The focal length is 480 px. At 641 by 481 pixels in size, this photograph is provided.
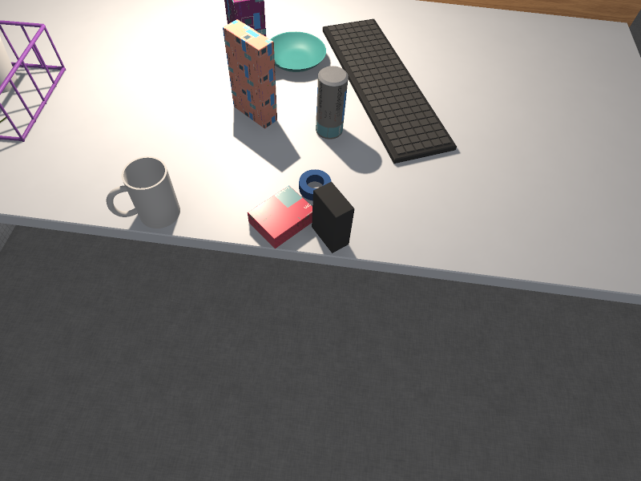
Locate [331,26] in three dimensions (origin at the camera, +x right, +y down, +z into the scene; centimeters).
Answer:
(2.5, -49.9, 112.0)

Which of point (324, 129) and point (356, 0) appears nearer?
point (324, 129)

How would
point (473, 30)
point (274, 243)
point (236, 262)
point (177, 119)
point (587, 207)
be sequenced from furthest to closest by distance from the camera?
1. point (236, 262)
2. point (473, 30)
3. point (177, 119)
4. point (587, 207)
5. point (274, 243)

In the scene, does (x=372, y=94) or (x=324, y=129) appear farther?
(x=372, y=94)

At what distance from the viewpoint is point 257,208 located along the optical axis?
80.1 cm

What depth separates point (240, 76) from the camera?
34.93 inches

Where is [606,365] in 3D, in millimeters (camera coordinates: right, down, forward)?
(961, 421, 1616)

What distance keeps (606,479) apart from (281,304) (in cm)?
112.6

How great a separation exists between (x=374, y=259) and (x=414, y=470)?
3.012 feet

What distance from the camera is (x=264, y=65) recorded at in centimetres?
83.2

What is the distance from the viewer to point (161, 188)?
74.0 centimetres

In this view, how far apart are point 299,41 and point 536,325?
49.34 inches

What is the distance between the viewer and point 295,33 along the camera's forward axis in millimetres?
1076

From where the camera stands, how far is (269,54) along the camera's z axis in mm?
824

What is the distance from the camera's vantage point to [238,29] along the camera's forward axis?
2.716 ft

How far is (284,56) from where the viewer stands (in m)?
1.07

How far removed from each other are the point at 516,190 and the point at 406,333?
2.866 ft
